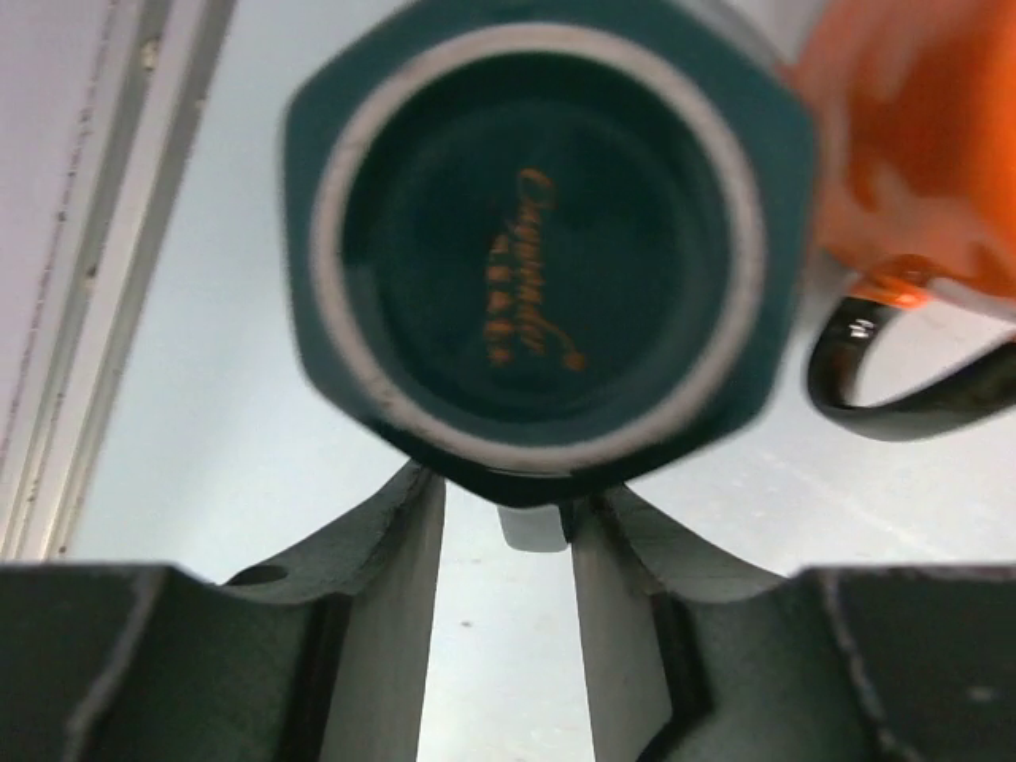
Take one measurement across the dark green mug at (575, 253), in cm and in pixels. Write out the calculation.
Physical size: about 6.1 cm
Edges: (289, 253), (802, 253)
Apparent size = 802 - 289 = 513 px
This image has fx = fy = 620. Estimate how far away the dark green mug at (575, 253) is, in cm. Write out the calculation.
Distance from the camera = focal length * physical size / apparent size = 620 * 6.1 / 513 = 7.4 cm
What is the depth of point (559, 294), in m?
0.080
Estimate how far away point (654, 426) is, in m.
0.075
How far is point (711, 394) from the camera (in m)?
0.074
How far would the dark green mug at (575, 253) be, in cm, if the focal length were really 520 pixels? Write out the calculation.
Distance from the camera = focal length * physical size / apparent size = 520 * 6.1 / 513 = 6.2 cm
